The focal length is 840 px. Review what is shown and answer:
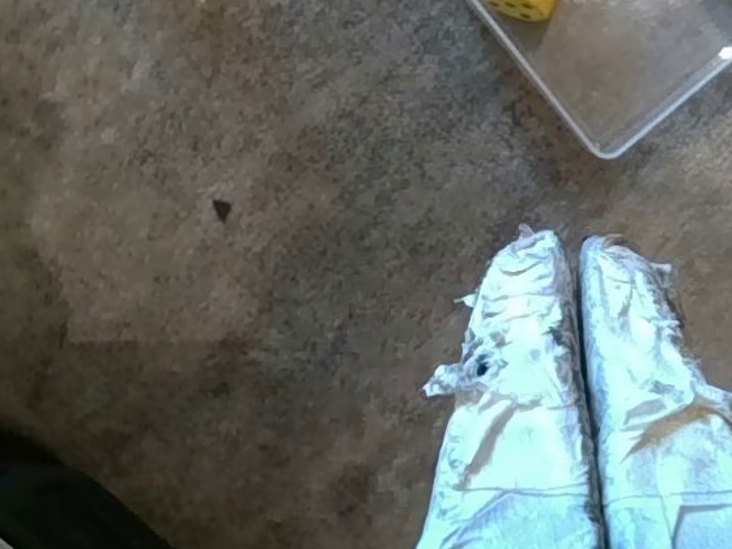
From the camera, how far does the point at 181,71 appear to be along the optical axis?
606mm

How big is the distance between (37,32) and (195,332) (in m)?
0.233

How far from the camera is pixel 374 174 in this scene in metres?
0.583

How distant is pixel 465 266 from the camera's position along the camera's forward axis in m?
0.572

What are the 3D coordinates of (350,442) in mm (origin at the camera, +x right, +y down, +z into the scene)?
(-9, 117, 588)

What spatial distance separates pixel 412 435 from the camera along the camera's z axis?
581 mm

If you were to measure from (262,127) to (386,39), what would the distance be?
0.104 meters

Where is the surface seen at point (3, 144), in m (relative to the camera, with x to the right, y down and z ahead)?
(-0.247, -0.089, 0.628)

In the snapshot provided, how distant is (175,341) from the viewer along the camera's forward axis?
23.96 inches

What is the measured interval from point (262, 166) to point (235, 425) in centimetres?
18.0

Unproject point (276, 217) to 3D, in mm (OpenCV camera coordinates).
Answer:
(-59, -38, 595)

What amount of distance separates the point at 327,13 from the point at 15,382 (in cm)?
33.7

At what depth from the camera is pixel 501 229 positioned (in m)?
0.568

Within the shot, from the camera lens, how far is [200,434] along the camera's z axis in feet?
1.988

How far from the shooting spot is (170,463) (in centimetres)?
61.0

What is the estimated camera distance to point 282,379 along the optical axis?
59.5 cm

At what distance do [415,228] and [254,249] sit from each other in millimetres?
112

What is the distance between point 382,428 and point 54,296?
0.809ft
